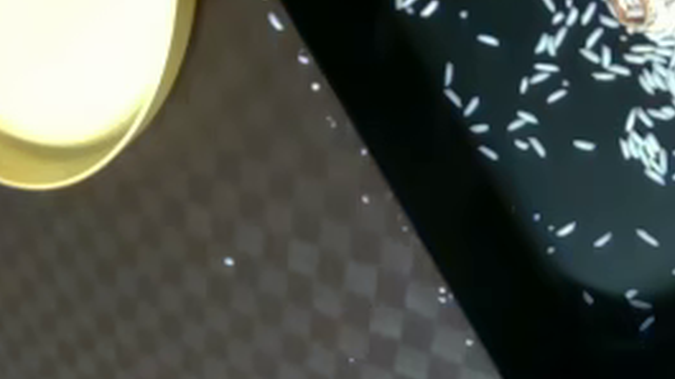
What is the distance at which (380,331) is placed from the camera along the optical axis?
0.291 m

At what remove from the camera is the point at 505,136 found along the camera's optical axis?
0.251 m

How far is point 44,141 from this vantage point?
363 millimetres

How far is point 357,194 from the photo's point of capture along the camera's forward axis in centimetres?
28.6

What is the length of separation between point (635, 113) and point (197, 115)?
6.40 inches

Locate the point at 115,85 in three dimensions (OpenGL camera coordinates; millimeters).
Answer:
(-83, 39, -335)

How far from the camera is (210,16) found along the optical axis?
1.001 ft

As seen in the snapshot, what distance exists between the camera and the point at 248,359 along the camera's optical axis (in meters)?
0.330

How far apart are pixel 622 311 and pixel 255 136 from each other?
143mm

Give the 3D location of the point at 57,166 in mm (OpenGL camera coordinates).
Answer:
(-111, 8, -351)

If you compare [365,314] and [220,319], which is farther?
[220,319]

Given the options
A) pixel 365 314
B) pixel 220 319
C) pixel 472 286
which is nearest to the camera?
pixel 472 286

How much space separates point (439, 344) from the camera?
27.9cm

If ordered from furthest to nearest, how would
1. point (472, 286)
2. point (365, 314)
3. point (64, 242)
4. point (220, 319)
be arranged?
point (64, 242)
point (220, 319)
point (365, 314)
point (472, 286)

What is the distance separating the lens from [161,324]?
353 millimetres

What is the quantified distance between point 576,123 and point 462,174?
0.040 meters

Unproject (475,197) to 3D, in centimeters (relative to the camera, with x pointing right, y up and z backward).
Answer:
(4.3, -0.3, -25.6)

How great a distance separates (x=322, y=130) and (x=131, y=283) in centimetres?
12.2

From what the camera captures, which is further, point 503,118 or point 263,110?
point 263,110

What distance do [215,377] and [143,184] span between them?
0.083 metres

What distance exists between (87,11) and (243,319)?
13.1 centimetres

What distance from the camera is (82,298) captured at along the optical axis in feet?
1.239

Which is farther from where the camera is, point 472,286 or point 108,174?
point 108,174
